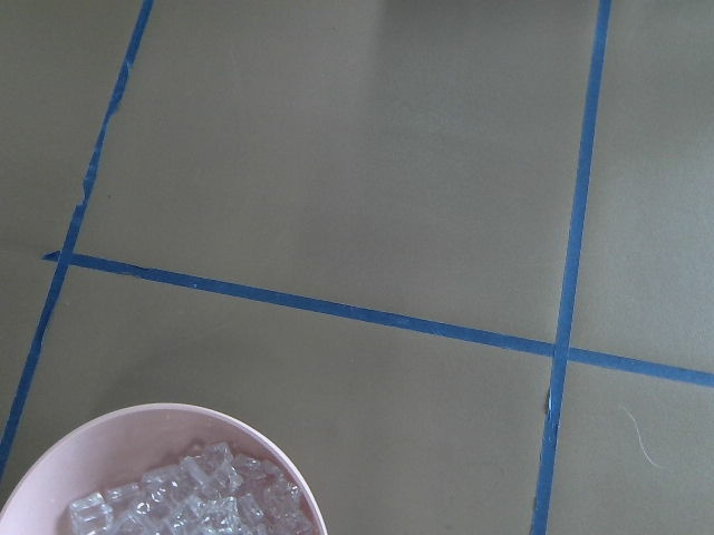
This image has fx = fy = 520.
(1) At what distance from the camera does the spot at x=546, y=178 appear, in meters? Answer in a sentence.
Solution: From the lens, the spot at x=546, y=178 is about 0.416 meters away.
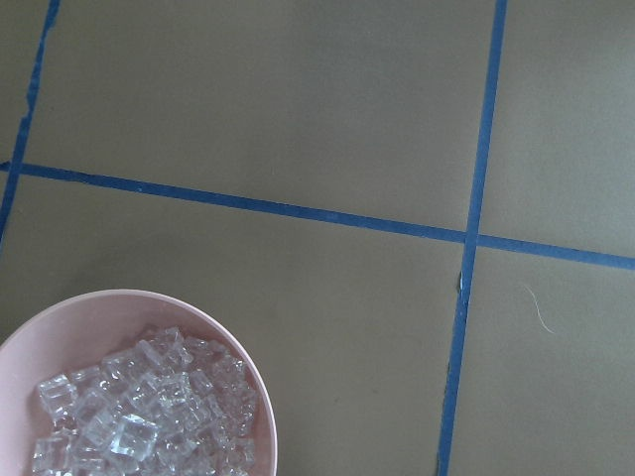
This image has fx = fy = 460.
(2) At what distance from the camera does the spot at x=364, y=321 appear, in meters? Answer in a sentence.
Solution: From the lens, the spot at x=364, y=321 is about 0.387 meters away.
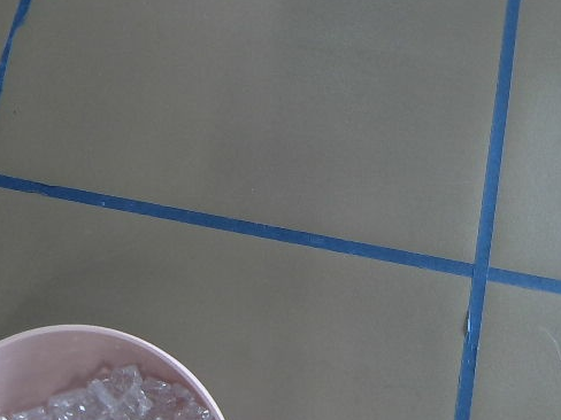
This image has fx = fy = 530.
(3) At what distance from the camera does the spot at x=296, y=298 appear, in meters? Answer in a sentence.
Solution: From the lens, the spot at x=296, y=298 is about 0.396 meters away.
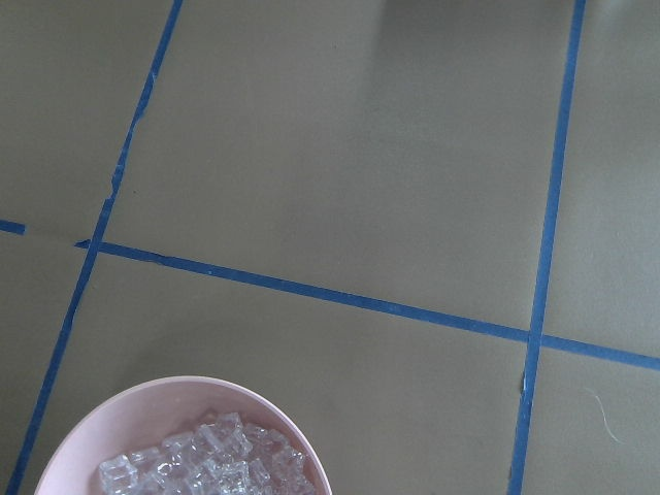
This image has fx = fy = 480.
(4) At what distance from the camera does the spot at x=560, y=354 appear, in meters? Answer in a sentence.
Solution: From the lens, the spot at x=560, y=354 is about 0.401 meters away.
